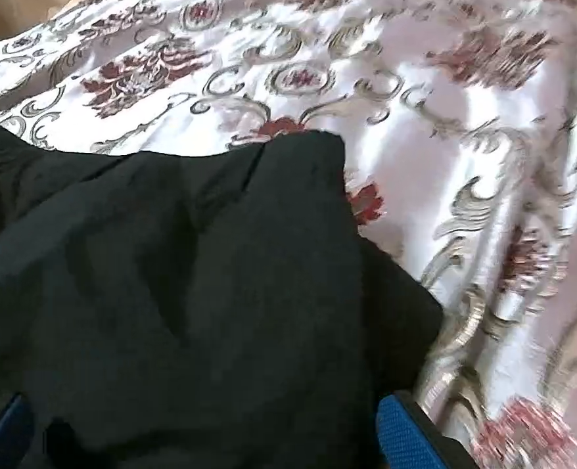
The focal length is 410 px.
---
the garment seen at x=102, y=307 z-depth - 5 inches.
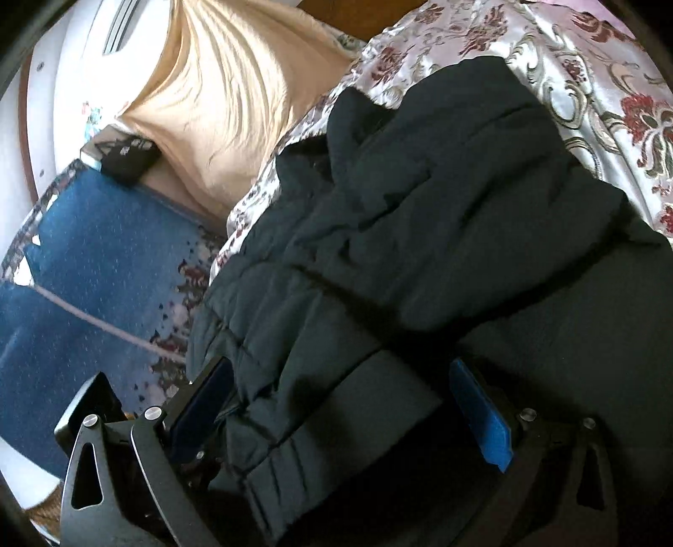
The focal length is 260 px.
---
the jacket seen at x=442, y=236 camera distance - 5 inches.
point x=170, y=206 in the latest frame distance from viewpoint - 48 inches.
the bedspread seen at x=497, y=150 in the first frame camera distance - 9 inches.
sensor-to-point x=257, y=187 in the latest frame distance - 28 inches.
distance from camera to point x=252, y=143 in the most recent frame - 41 inches.
